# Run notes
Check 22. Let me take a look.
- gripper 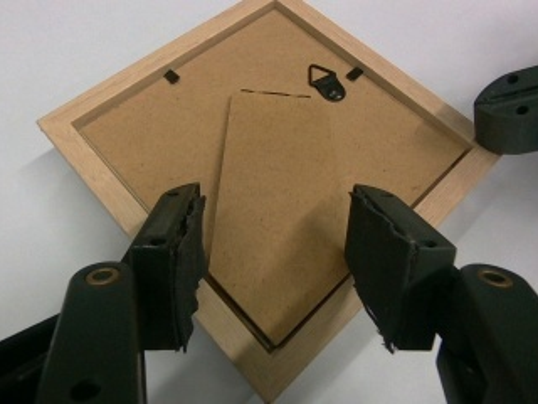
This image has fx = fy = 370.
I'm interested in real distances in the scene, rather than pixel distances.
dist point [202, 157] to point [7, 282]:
8.8 cm
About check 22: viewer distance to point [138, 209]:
11.4 cm
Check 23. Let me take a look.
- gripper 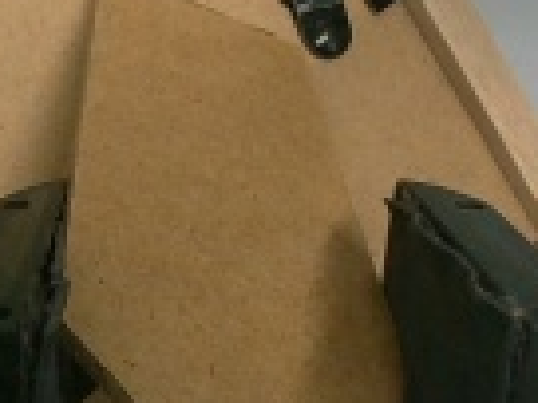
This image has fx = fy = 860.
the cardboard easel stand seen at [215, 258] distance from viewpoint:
9.2 cm
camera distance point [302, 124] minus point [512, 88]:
-4.2 cm
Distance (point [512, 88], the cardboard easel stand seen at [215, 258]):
8.3 cm
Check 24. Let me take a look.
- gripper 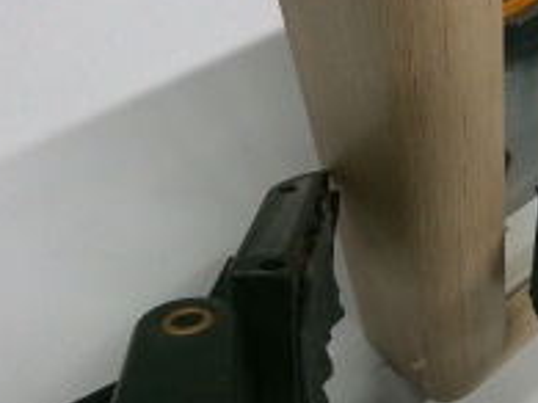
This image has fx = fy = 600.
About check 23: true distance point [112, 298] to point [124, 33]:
4.2 cm
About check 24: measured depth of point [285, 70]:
18.0 cm
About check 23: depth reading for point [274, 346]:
8.9 cm
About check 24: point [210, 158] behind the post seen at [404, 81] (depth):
9.3 cm
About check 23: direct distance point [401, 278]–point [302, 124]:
2.7 cm
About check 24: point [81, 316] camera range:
14.2 cm
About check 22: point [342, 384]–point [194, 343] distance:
5.3 cm
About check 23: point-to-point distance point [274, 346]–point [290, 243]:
1.3 cm
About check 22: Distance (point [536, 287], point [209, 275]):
12.9 cm
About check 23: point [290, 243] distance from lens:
9.7 cm
